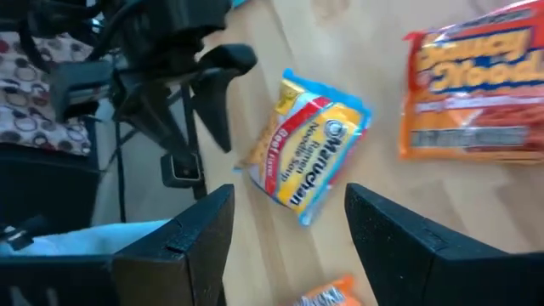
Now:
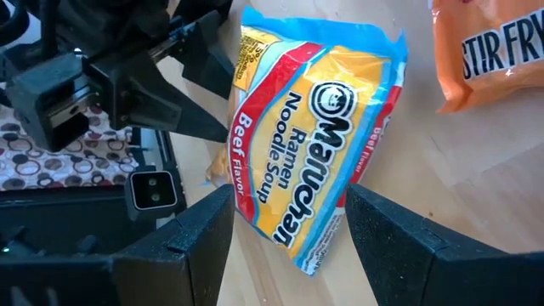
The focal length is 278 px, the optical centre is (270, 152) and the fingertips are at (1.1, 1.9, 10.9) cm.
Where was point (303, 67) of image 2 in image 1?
[321, 109]
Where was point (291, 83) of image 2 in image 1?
[313, 117]
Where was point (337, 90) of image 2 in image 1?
[339, 124]
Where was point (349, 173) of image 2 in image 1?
[339, 168]
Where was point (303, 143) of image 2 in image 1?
[317, 148]
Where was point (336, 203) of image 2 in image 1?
[328, 181]
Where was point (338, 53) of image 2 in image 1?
[339, 106]
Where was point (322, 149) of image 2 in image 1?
[326, 153]
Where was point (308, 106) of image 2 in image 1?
[322, 130]
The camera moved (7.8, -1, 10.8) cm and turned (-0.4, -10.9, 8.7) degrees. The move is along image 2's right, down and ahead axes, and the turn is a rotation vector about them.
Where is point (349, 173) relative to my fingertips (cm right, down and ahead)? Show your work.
Match in image 1: (339, 168)
Lens distortion: small
Without the rotation = (339, 168) rotated by (0.4, 10.9, -8.7) degrees = (400, 152)
Parallax in x = 400 − 349 = 51 px
Pixels from centre = 400 − 270 = 130 px
Depth = (focal length × move right − pixels from centre × move ahead) / parallax = (278 × 7.8 − 130 × 10.8) / 51 = (2168.4 − 1404) / 51 = 764.4 / 51 = 15.0 cm
Right of the camera = (x − centre x) × depth / focal length = (349 − 270) × 15.0 / 278 = 4.3 cm
Down from the camera = (y − centre y) × depth / focal length = (173 − 152) × 15.0 / 278 = 1.1 cm
Offset = (right, down, depth) − fingertips = (4.3, 1.1, 15.0) − (1.1, 1.9, 10.9) = (3.2, -0.8, 4.1) cm
Would closing now pinch that exact spot? no
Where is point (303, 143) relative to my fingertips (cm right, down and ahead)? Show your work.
Match in image 1: (317, 148)
Lens distortion: small
Without the rotation = (317, 148) rotated by (0.4, 10.9, -8.7) degrees = (372, 134)
Parallax in x = 372 − 303 = 69 px
Pixels from centre = 372 − 270 = 102 px
Depth = (focal length × move right − pixels from centre × move ahead) / parallax = (278 × 7.8 − 102 × 10.8) / 69 = (2168.4 − 1101.6) / 69 = 1066.8 / 69 = 15.5 cm
Right of the camera = (x − centre x) × depth / focal length = (303 − 270) × 15.5 / 278 = 1.8 cm
Down from the camera = (y − centre y) × depth / focal length = (143 − 152) × 15.5 / 278 = -0.5 cm
Offset = (right, down, depth) − fingertips = (1.8, -0.5, 15.5) − (1.1, 1.9, 10.9) = (0.7, -2.4, 4.6) cm
Would closing now pinch that exact spot? no
